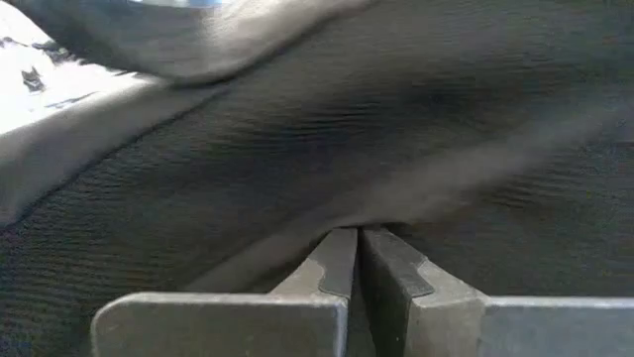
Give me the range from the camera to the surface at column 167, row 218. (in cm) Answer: 10.6
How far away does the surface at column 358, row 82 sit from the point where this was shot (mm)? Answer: 108
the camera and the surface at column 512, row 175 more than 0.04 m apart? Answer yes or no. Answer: Yes.
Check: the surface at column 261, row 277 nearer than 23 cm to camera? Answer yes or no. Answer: Yes.
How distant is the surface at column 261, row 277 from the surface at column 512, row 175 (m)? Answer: 0.084
